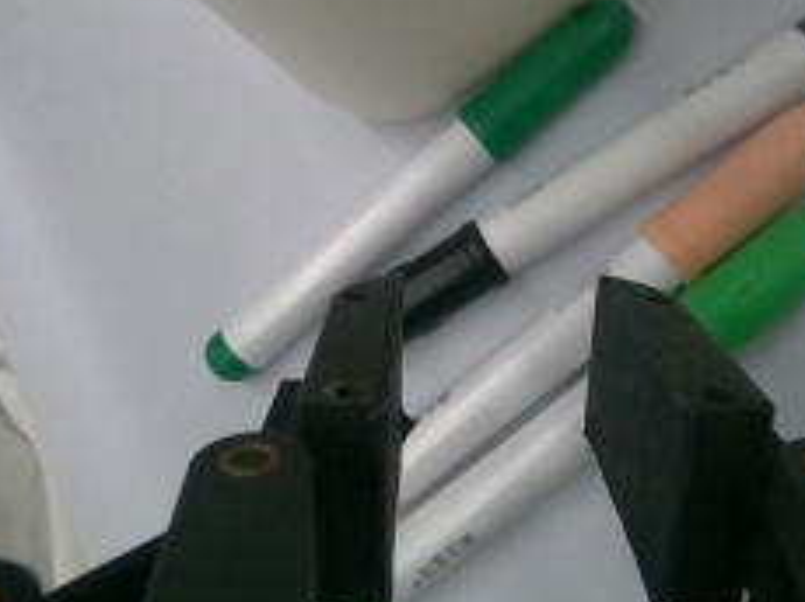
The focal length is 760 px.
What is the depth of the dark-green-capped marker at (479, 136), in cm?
18.7
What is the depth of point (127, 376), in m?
0.22
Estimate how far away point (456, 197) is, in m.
0.19
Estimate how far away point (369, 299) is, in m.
0.10
